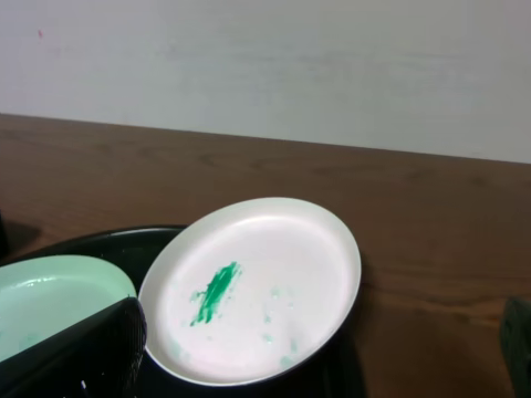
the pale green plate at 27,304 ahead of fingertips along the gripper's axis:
168 mm
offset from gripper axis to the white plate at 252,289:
left by 54 mm, then down by 123 mm
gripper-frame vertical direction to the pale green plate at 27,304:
down
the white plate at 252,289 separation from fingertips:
216 mm
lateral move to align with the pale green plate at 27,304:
left by 252 mm
